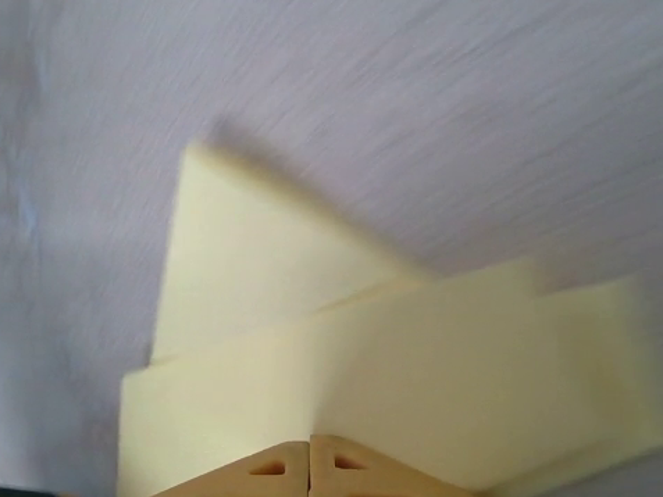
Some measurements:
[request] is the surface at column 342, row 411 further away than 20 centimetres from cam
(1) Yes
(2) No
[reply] (2) No
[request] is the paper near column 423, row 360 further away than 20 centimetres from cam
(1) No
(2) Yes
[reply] (1) No
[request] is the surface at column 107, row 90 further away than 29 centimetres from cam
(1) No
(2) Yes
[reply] (1) No
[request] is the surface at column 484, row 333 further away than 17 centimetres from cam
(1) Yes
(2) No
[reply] (2) No
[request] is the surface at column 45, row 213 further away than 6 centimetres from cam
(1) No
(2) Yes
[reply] (2) Yes
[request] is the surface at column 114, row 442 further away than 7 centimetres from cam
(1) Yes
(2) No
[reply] (1) Yes
